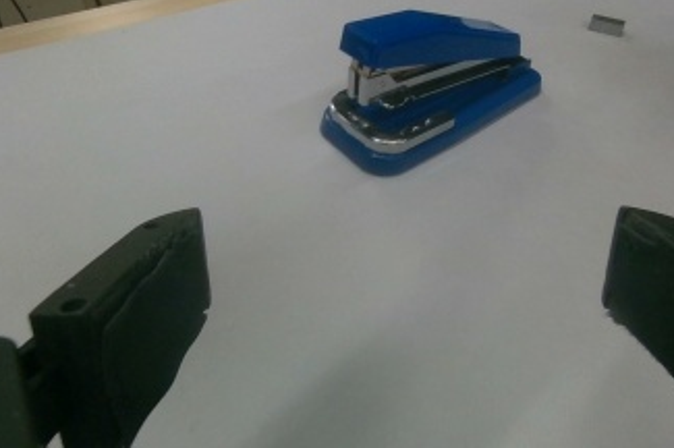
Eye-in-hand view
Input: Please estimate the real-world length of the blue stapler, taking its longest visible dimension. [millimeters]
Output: 107
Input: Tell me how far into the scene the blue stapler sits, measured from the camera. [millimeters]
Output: 231
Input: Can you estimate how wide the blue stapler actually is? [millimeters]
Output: 70
